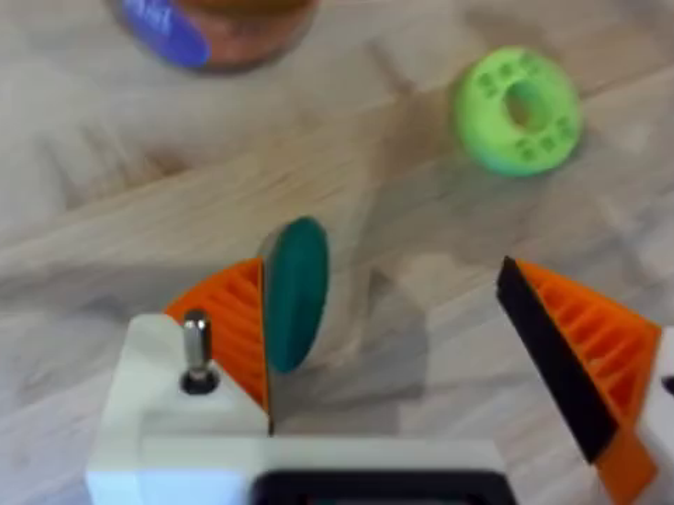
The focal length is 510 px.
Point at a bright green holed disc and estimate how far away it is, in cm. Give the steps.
Pixel: (518, 119)
Endpoints: (488, 56), (545, 170)
Size in pixels = √((545 − 488)² + (170 − 56)²) = 127 px
Real size ≈ 8.6 cm
Distance = focal length × real size / size in pixels = 510 × 8.6 / 127 = 34.5 cm
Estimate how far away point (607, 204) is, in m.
0.375
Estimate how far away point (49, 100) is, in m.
0.290
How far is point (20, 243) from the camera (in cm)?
27.5
